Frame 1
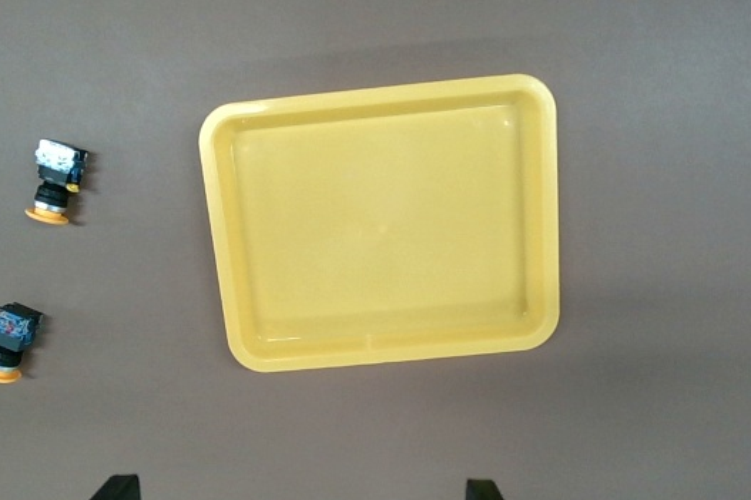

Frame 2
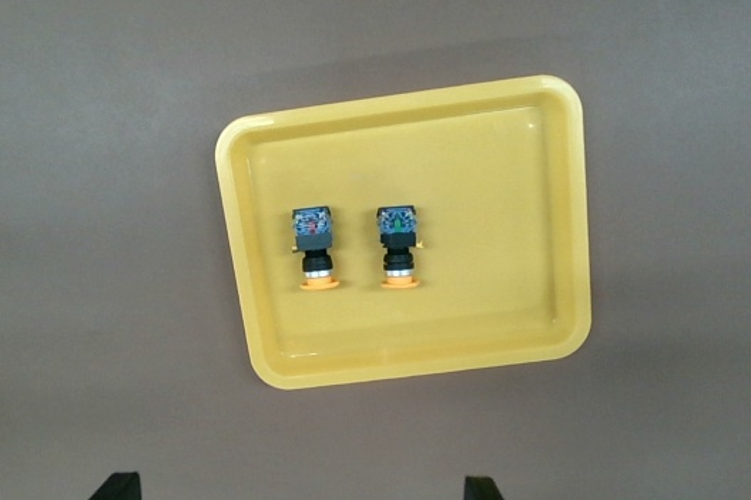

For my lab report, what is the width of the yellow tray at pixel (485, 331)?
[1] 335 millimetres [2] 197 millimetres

[1] 335 millimetres

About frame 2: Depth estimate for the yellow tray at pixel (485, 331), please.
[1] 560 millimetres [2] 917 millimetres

[1] 560 millimetres

